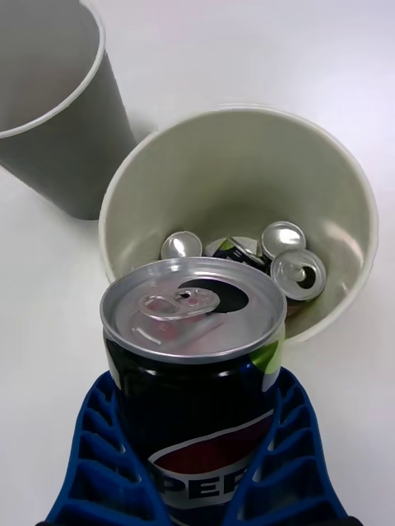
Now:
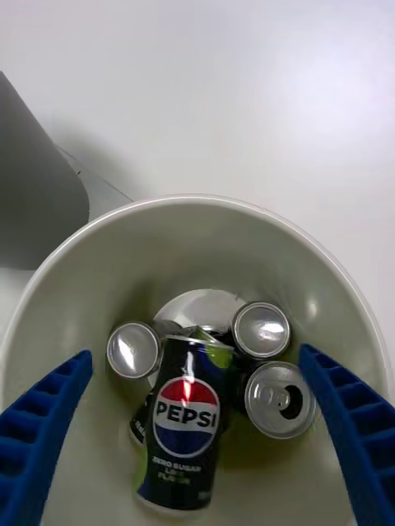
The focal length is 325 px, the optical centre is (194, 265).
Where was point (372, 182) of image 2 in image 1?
[378, 156]
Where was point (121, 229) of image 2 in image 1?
[185, 133]
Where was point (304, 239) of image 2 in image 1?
[315, 130]
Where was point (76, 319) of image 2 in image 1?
[143, 209]
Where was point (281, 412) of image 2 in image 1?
[299, 283]
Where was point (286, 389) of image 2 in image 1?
[303, 268]
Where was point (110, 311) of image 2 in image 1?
[164, 220]
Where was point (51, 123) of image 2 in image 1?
hidden
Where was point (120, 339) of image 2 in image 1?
[170, 243]
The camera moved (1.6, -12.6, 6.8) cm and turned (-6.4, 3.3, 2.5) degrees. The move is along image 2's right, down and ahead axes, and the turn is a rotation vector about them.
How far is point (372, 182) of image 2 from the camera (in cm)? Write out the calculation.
In image 1: (378, 156)
Lens distortion: small
Corrected for the turn = (378, 156) rotated by (6.4, -3.3, -2.5) degrees = (356, 110)
Shift in y = 110 - 182 = -72 px
Pixels from centre = 110 - 265 = -155 px
Depth = (focal length · move down - pixels from centre · move ahead) / shift = (325 · (-12.6) - (-155) · 6.8) / (-72) = (-4095 - (-1054)) / (-72) = -3041 / (-72) = 42.2 cm
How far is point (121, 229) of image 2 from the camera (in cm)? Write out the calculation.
In image 1: (185, 133)
Lens distortion: small
Corrected for the turn = (185, 133) rotated by (6.4, -3.3, -2.5) degrees = (158, 89)
Shift in y = 89 - 229 = -140 px
Pixels from centre = 89 - 265 = -176 px
Depth = (focal length · move down - pixels from centre · move ahead) / shift = (325 · (-12.6) - (-176) · 6.8) / (-140) = (-4095 - (-1196.8)) / (-140) = -2898.2 / (-140) = 20.7 cm
